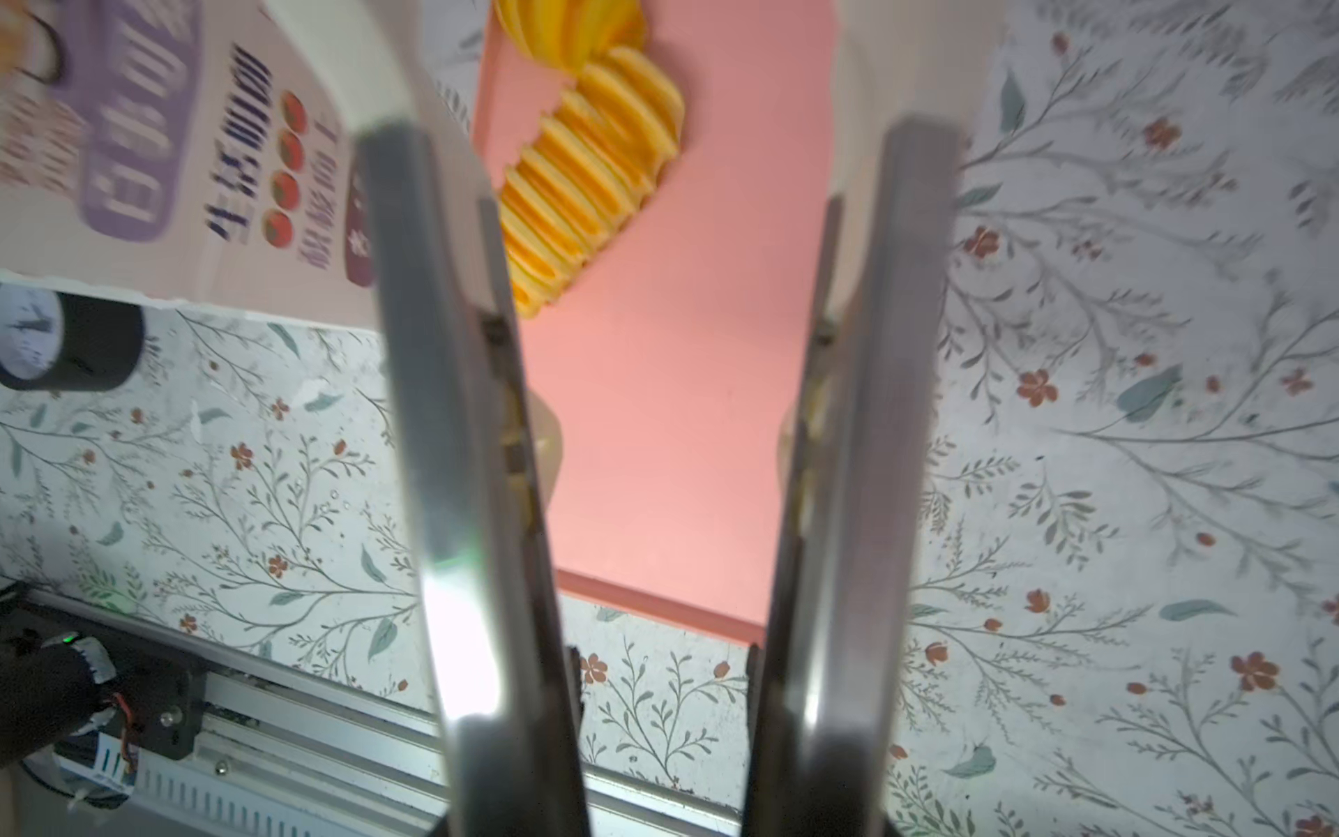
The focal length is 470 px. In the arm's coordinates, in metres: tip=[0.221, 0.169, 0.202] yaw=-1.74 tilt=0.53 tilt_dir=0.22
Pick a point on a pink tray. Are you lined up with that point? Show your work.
Pink tray: at (667, 350)
Going straight down, the gripper lands at: (728, 507)
Offset right in the picture ~ -0.034 m
Offset up in the picture ~ 0.085 m
Picture right, in the arm's axes = (cos(yaw), sin(yaw)) = (cos(-1.74), sin(-1.74)) = (-0.168, -0.986)
Picture up, in the arm's axes = (-sin(yaw), cos(yaw)) = (0.986, -0.168)
Move = offset right * picture right + offset up * picture up = -0.034 * (-0.168, -0.986) + 0.085 * (0.986, -0.168) = (0.090, 0.019) m
Goal = tip + move = (0.221, 0.169) + (0.090, 0.019) = (0.311, 0.188) m
Length of the move = sqrt(0.090**2 + 0.019**2) = 0.092 m
Lined up (within 0.02 m)? 0.092 >= 0.02, so no
